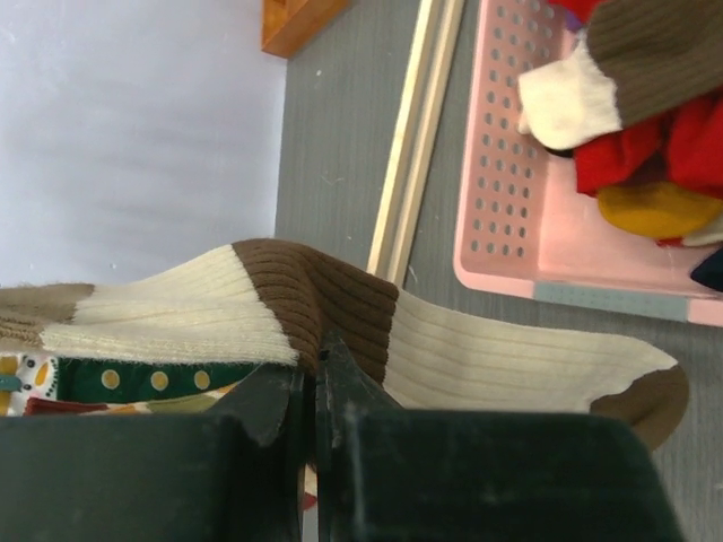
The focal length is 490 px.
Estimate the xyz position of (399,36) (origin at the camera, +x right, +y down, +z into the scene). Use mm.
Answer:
(41, -262, 551)

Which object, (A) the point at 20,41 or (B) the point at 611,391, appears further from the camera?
(A) the point at 20,41

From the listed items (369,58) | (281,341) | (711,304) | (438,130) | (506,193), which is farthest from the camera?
(369,58)

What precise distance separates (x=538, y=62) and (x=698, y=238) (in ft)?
0.545

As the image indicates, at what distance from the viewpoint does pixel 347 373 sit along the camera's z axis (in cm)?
10.1

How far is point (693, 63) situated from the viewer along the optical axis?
0.250 m

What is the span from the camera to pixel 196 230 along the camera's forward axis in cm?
72.4

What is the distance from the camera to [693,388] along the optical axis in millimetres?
301

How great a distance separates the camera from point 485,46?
33.9 centimetres

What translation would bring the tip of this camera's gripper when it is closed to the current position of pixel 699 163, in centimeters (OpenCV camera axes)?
(18.0, -7.2, 10.4)

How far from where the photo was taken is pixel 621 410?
0.191m

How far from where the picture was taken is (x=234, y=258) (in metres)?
0.146

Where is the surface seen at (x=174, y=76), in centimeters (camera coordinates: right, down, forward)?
(-27.7, -28.8, 69.9)

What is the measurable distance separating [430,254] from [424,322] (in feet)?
1.003

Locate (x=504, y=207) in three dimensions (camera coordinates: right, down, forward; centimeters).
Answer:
(10.2, -4.6, 36.3)

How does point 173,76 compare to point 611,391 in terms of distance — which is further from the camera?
point 173,76

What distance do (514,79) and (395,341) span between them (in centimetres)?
25.9

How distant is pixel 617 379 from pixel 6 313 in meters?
0.205

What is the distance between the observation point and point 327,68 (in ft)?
2.217

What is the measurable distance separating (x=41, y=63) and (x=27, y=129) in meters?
0.090

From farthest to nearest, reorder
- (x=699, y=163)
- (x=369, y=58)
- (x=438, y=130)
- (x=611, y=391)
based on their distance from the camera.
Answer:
(x=369, y=58)
(x=438, y=130)
(x=699, y=163)
(x=611, y=391)

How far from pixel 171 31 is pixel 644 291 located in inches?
27.99

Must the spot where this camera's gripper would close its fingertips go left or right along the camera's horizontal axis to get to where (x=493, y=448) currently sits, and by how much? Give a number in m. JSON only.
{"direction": "right", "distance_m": 0.025}

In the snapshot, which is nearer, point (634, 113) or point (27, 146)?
point (634, 113)

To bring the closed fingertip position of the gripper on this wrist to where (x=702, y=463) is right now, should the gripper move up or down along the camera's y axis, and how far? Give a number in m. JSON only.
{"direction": "down", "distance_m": 0.092}

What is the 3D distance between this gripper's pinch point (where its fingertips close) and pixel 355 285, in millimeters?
27

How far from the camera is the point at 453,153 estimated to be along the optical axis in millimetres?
472
